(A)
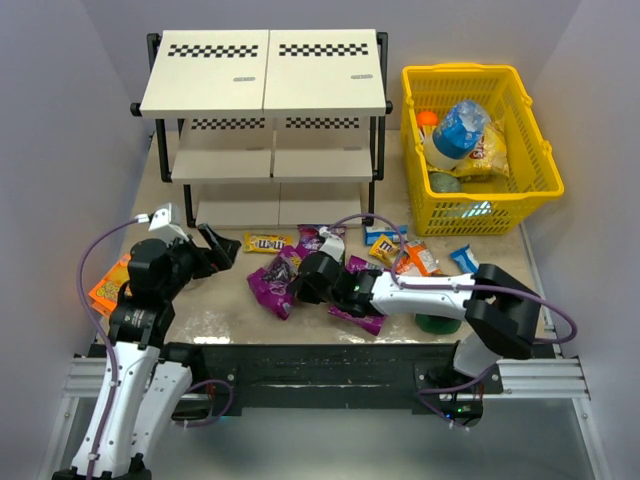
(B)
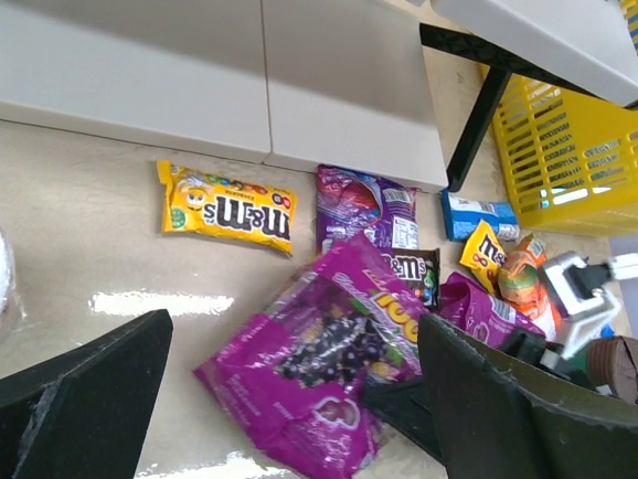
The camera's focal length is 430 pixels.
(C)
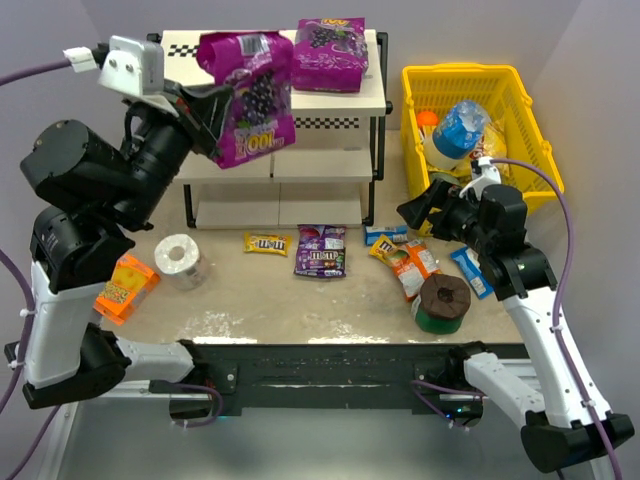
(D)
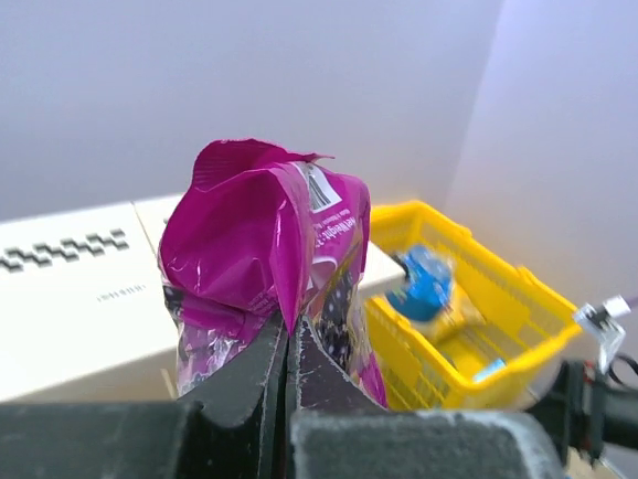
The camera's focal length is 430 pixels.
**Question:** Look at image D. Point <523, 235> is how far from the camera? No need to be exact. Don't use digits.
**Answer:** Eighty-eight centimetres.

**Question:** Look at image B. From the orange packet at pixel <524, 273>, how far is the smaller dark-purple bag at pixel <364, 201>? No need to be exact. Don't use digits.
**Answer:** Twenty-three centimetres.

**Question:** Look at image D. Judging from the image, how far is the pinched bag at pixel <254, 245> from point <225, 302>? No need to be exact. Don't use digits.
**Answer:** Two centimetres.

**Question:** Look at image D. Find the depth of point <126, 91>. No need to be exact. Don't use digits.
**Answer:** Sixty centimetres.

